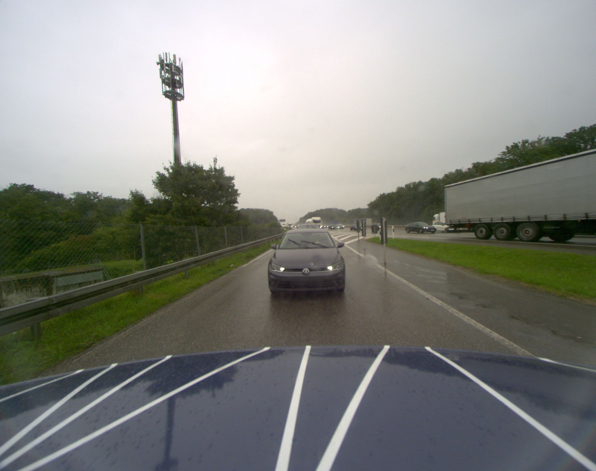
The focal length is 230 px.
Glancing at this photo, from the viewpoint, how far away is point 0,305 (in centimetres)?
2621

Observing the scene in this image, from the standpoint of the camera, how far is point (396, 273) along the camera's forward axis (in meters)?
7.46

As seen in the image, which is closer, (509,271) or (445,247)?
(509,271)

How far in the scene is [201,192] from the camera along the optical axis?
1597cm

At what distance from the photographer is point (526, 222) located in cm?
1156

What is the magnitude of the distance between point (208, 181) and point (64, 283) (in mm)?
25736

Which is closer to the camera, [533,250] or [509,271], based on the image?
[509,271]

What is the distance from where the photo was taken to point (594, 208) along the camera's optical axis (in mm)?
9006

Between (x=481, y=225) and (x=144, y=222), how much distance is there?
72.5 ft

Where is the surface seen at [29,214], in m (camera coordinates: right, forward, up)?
(-62.39, 57.19, 5.06)

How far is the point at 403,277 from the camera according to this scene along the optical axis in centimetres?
699

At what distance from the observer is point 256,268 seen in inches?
380

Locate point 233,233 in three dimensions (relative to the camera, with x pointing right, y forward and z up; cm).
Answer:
(-456, 1685, 18)

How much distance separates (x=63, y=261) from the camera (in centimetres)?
3816

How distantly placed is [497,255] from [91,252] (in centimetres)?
5186

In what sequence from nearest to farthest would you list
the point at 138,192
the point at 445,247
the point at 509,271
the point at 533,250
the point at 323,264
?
the point at 323,264
the point at 509,271
the point at 533,250
the point at 445,247
the point at 138,192

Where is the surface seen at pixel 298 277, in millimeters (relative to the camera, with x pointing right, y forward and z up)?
(33, 4997, -887)

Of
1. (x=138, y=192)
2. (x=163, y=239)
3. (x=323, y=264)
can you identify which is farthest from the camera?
(x=138, y=192)

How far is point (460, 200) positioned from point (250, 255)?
14786 millimetres

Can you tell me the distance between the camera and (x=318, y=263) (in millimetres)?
4972

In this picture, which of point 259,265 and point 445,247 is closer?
point 259,265

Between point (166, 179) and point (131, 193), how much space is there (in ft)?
7.59

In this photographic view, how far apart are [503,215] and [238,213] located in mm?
16902
